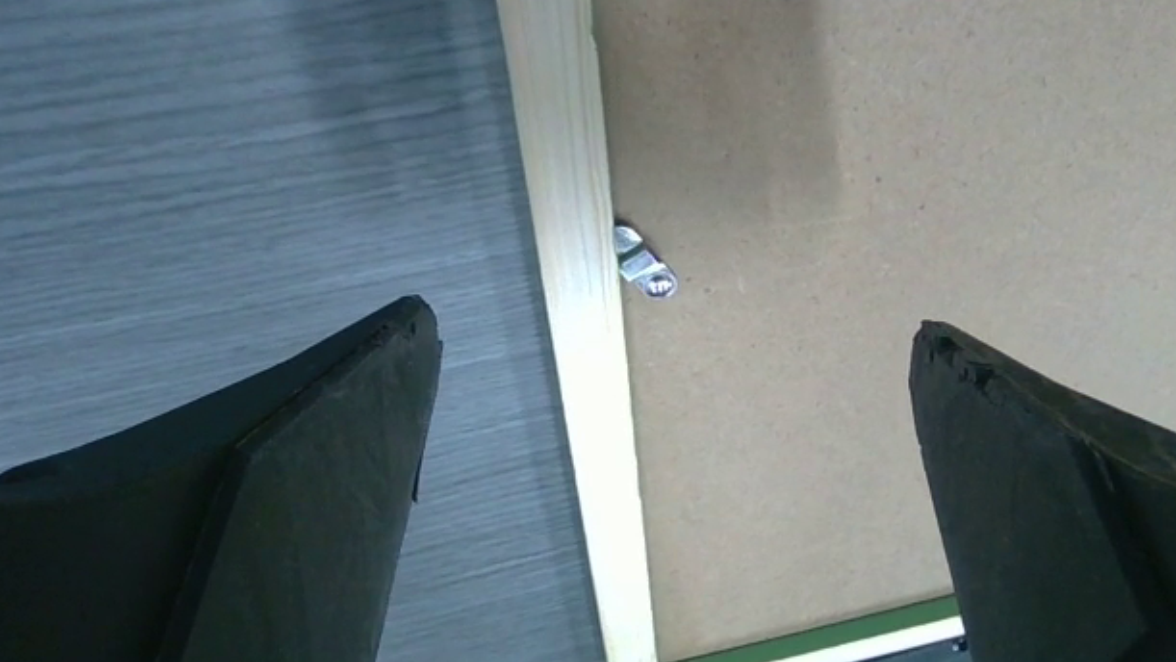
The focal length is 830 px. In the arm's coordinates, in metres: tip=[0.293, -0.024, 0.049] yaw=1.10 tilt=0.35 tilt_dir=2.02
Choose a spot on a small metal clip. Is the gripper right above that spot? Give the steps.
Small metal clip: at (643, 268)
Where the gripper would land: (639, 217)
Offset right in the image ≈ 0.001 m
Offset up in the image ≈ -0.012 m
Image right, in the arm's axes = (cos(yaw), sin(yaw)) = (cos(1.10), sin(1.10)) = (0.454, 0.891)
Image up, in the arm's axes = (-sin(yaw), cos(yaw)) = (-0.891, 0.454)
Move = offset right × image right + offset up × image up = 0.001 × (0.454, 0.891) + (-0.012) × (-0.891, 0.454) = (0.011, -0.005) m
New position = tip + move = (0.293, -0.024) + (0.011, -0.005) = (0.304, -0.029) m
Length of the move = √(0.011² + (-0.005)²) = 0.012 m
Lined up (within 0.02 m)? 0.012 < 0.02, so yes
